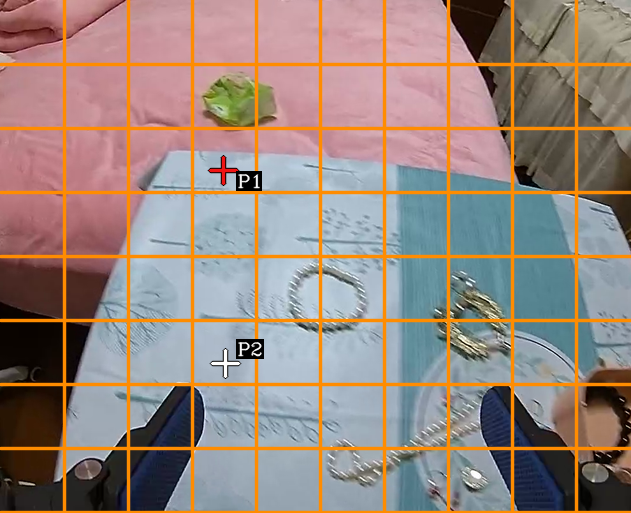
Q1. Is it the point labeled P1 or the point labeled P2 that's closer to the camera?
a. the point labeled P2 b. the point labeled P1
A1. a. the point labeled P2

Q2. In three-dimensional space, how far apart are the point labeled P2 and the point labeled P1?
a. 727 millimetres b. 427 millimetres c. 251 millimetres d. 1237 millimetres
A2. c. 251 millimetres

